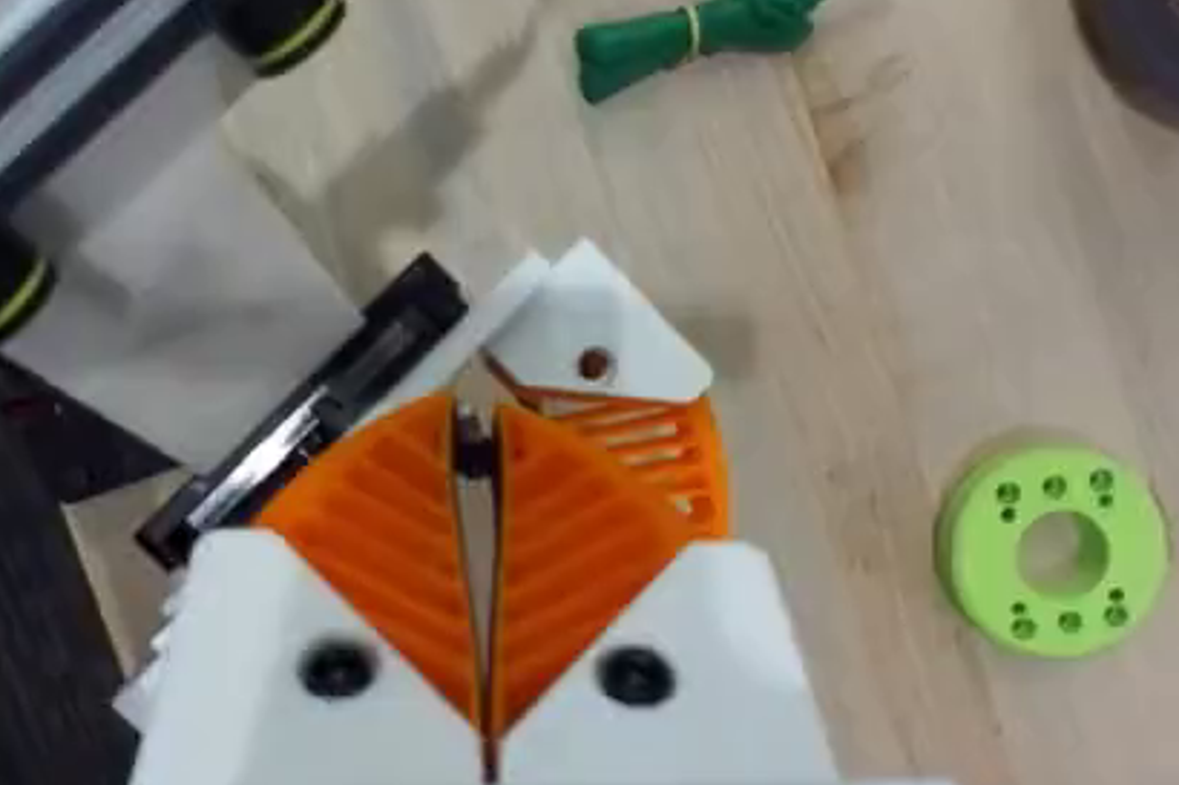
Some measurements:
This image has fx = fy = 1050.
The lime-green disc near (x=1068, y=611) measures 9 cm across.
Measured from the camera, the lime-green disc near (x=1068, y=611) is 43 cm away.
